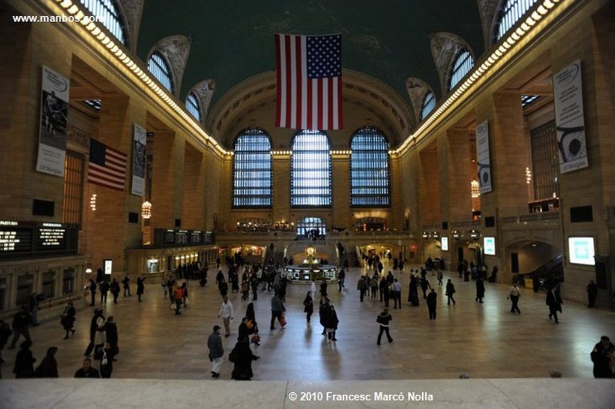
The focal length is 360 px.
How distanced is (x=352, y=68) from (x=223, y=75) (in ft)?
40.5

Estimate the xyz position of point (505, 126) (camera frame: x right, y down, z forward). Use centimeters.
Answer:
(1173, -465, 2155)

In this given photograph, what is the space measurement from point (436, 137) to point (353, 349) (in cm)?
2628

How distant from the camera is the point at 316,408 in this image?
2893 millimetres

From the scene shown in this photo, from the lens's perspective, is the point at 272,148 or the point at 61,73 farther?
the point at 272,148

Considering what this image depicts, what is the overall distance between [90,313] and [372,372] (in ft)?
35.3

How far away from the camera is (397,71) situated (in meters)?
32.8

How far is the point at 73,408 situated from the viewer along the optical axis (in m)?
2.90

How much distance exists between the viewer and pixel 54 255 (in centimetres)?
1295

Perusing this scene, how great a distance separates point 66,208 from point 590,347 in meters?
32.0

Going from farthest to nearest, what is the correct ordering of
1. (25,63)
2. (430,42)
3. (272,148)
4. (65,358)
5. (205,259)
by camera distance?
(272,148), (205,259), (430,42), (25,63), (65,358)

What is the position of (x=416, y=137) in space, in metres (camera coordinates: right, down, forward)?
(10.83, -6.71, 36.09)

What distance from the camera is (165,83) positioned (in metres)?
27.3

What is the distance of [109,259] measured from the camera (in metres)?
19.2

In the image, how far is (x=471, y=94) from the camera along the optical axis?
79.6ft

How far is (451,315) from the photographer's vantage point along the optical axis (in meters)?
12.1

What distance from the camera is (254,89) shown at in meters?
38.8

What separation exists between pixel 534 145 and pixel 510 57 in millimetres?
15252

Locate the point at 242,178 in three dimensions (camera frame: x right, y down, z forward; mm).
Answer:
(-8206, -3320, 46188)

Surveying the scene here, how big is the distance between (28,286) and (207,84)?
2588 cm

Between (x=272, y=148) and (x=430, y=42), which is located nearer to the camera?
(x=430, y=42)

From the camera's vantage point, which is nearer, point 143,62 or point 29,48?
point 29,48

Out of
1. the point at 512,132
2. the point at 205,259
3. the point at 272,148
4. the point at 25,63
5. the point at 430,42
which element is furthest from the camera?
the point at 272,148
